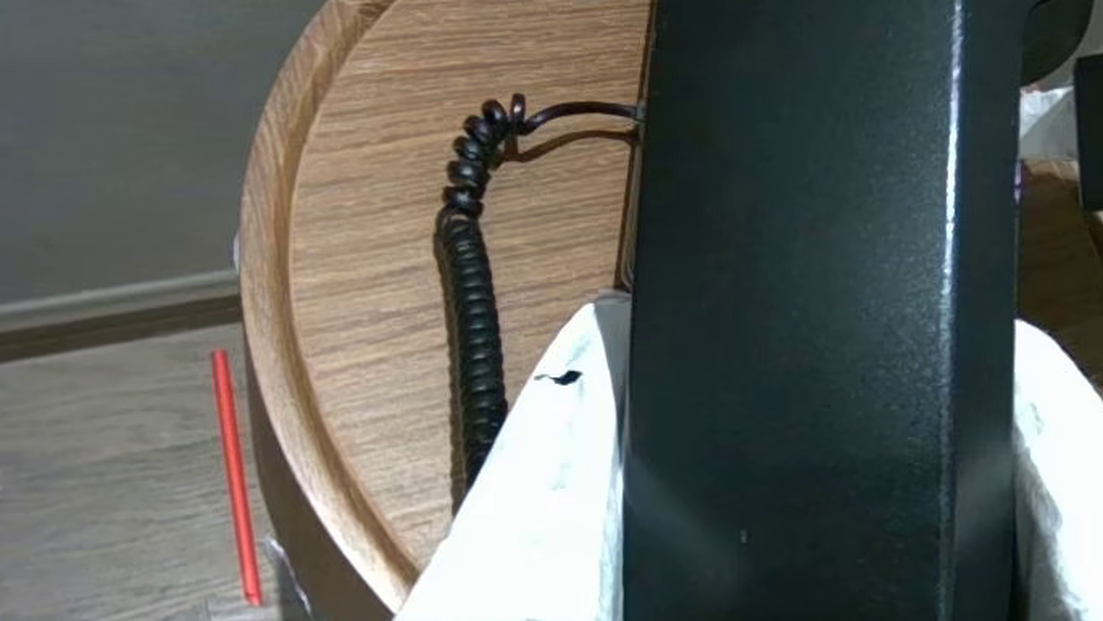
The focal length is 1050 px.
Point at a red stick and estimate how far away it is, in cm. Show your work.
Pixel: (253, 595)
Opposite edges: (218, 350), (253, 606)
Apparent span = sqrt((253 - 218)^2 + (606 - 350)^2) = 258 px
True span ≈ 24.7 cm
Distance from the camera = focal length * true span / apparent span = 1050 * 24.7 / 258 = 100.5 cm
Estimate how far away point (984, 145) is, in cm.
9.7
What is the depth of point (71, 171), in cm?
71.6
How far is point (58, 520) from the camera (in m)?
0.896
